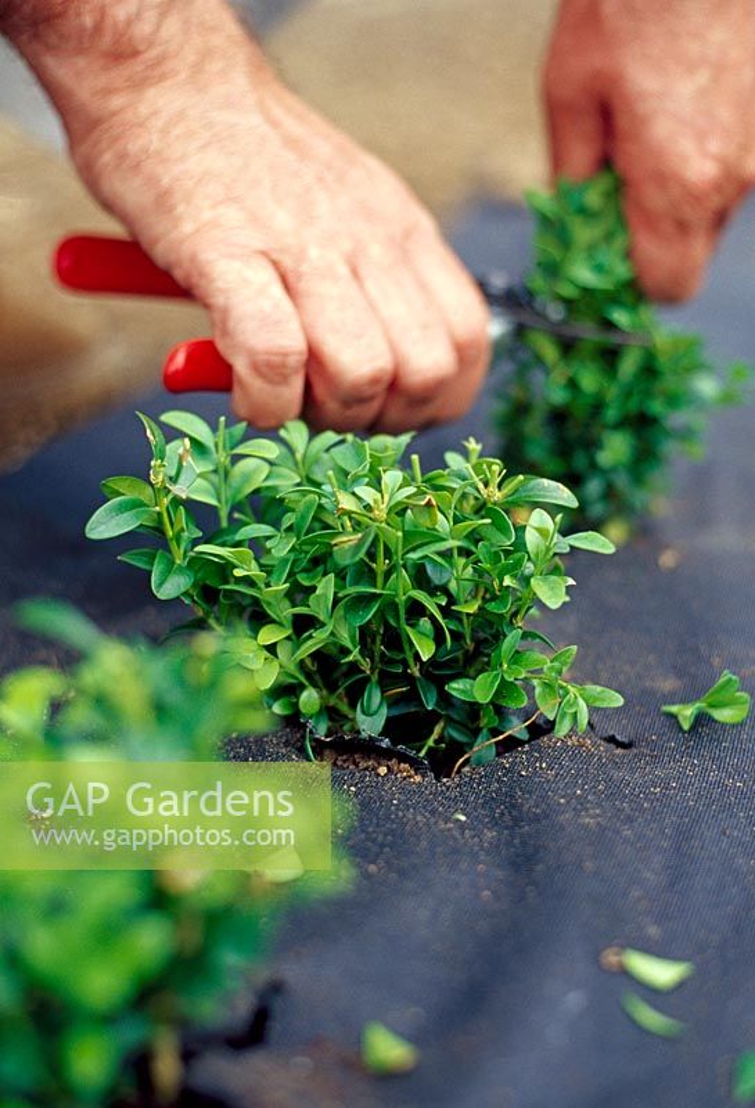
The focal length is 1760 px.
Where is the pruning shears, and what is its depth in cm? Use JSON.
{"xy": [211, 363], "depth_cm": 58.4}
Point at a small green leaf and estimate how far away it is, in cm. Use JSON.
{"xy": [714, 704], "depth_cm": 52.1}
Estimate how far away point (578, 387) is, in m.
0.660
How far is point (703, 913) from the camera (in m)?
0.460
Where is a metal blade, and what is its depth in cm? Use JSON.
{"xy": [545, 316], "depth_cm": 66.8}
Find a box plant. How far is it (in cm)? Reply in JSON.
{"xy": [366, 578], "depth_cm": 48.9}
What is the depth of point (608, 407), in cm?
64.9
